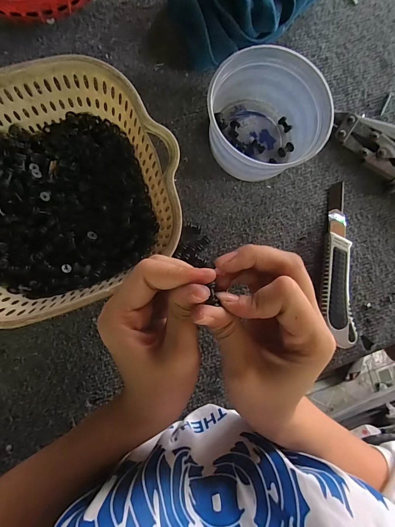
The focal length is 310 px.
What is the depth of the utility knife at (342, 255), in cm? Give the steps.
Edges: (331, 184), (342, 349)
Real span across the line of sight ~ 18.2 cm
Apparent span = sqrt((342 - 331)**2 + (349 - 184)**2) = 165 px
Distance from the camera = focal length * real span / apparent span = 310 * 18.2 / 165 = 34.2 cm
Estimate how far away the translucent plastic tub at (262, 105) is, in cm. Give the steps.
Edges: (268, 45), (268, 180)
Real span across the line of sight ~ 13.9 cm
Apparent span = 180 - 45 = 135 px
Distance from the camera = focal length * real span / apparent span = 310 * 13.9 / 135 = 31.9 cm
